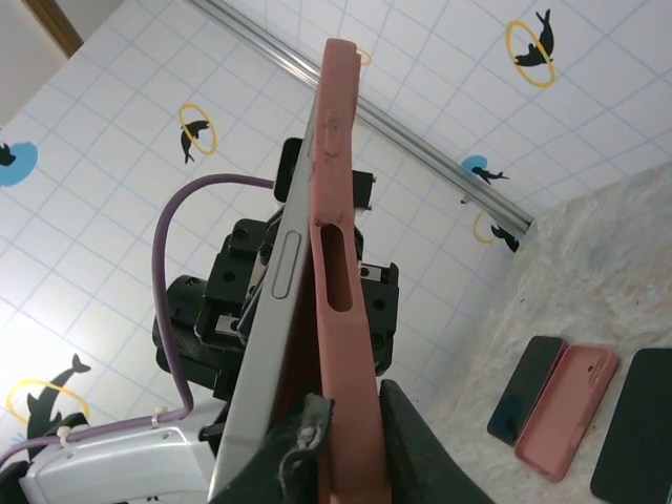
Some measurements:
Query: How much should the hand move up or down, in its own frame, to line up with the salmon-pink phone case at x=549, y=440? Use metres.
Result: 0.299 m down
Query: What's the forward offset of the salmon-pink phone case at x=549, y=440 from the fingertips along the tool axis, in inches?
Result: about 9.3 in
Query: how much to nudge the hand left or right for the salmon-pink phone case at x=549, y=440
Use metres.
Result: 0.220 m to the right
